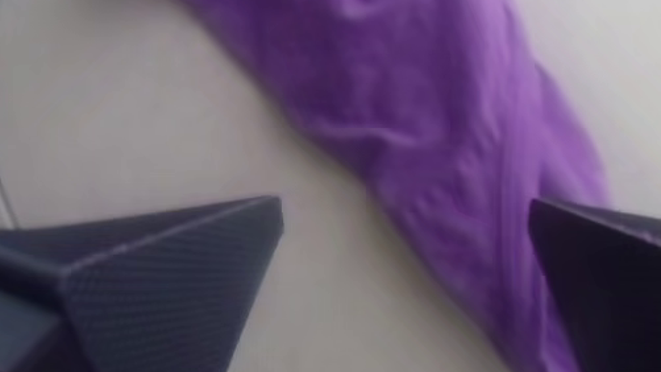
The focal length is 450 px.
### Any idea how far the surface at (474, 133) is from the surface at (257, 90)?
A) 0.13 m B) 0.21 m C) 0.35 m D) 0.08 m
A

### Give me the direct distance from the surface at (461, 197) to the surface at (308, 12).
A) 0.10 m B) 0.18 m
A

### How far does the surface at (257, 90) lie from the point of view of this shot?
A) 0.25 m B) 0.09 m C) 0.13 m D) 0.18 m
A

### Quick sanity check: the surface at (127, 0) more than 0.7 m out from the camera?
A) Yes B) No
B

